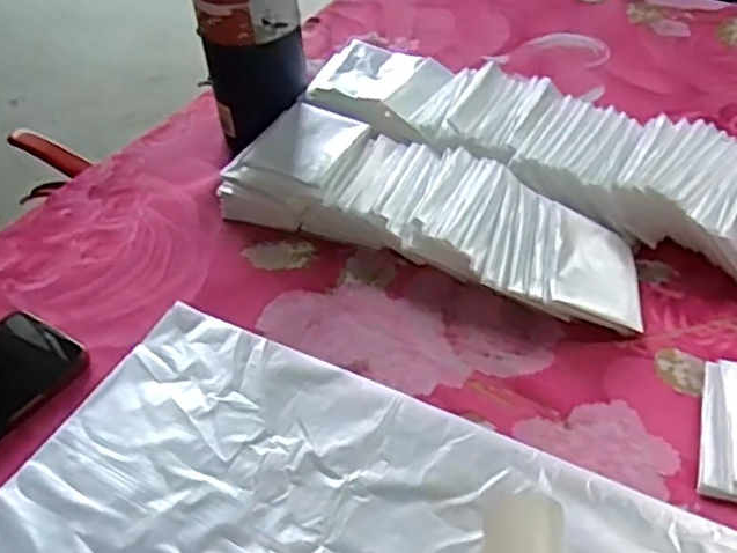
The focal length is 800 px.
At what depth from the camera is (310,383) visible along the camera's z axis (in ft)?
1.568

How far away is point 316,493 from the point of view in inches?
16.81

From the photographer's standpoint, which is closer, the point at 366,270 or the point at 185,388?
the point at 185,388

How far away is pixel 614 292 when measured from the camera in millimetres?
496

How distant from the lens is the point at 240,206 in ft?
1.917

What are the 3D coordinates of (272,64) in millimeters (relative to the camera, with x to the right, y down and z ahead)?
(-74, -163, 621)

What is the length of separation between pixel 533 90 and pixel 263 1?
0.676 feet

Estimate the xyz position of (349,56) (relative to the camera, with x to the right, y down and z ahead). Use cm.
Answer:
(-1.5, -18.0, 65.6)

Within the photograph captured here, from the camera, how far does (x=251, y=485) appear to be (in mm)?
433

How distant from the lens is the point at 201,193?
24.26 inches

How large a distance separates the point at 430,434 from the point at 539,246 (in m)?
0.143

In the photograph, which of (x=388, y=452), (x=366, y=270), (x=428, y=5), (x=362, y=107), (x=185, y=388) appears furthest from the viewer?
(x=428, y=5)

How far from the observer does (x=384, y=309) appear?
51.9 cm

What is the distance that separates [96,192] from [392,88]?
24.1 cm

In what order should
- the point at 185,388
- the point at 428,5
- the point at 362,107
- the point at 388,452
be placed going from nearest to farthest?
1. the point at 388,452
2. the point at 185,388
3. the point at 362,107
4. the point at 428,5

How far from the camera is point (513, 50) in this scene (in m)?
0.742

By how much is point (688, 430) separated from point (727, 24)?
478 millimetres

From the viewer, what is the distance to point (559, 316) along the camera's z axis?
493mm

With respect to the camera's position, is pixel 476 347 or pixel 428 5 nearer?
pixel 476 347

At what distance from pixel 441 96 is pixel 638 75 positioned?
204mm

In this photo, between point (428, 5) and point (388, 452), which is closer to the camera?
point (388, 452)

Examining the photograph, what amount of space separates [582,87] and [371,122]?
0.208 meters

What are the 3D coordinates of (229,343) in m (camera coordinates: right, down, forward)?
(-0.087, 0.042, 0.506)
